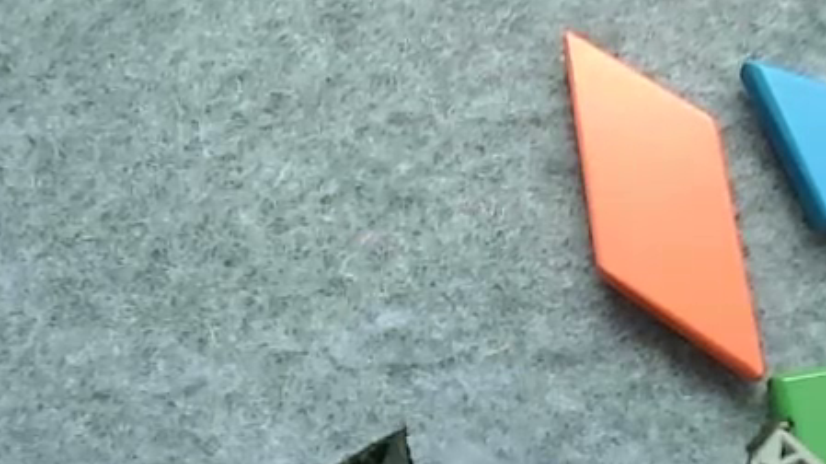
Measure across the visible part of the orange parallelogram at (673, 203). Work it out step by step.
Actual size ≈ 2.5 cm
Edges: (589, 220), (732, 192)
Size in pixels = √((732 - 589)² + (220 - 192)²) = 146 px
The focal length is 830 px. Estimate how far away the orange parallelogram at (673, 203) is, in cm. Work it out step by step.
Distance = focal length × actual size / size in pixels = 830 × 2.5 / 146 = 14.2 cm
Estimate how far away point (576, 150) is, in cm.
16.3
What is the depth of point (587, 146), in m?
0.15
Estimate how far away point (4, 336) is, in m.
0.18
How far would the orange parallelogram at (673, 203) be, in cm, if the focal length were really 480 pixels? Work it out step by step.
Distance = focal length × actual size / size in pixels = 480 × 2.5 / 146 = 8.2 cm
